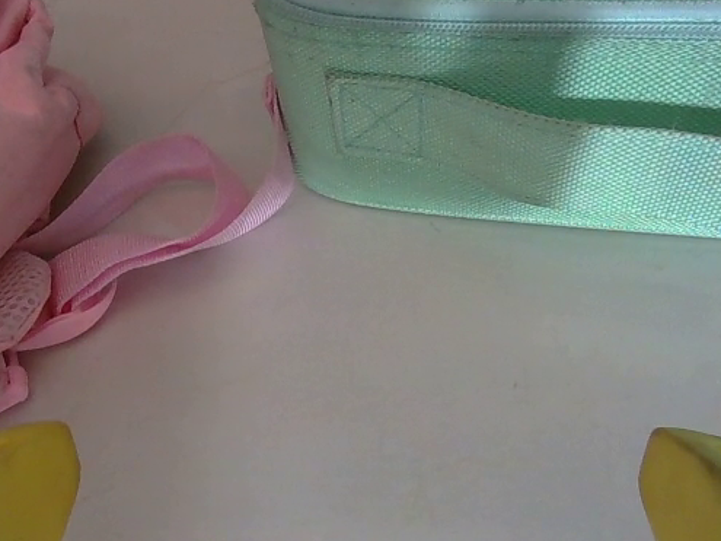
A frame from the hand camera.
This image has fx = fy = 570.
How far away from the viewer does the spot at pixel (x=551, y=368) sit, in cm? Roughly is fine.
The spot at pixel (x=551, y=368) sits about 18 centimeters away.
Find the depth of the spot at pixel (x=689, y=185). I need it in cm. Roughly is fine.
It's roughly 17 centimeters from the lens.
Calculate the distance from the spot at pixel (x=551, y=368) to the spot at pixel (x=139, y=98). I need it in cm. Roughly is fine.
I get 24 centimeters.
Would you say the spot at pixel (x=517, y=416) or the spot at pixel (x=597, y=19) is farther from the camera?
The spot at pixel (x=517, y=416) lies farther out.
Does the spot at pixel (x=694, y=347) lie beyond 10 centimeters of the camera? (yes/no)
yes
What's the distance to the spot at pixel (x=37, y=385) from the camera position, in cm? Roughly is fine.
It's 19 centimeters away.
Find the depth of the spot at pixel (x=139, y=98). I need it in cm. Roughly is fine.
Somewhere near 29 centimeters.
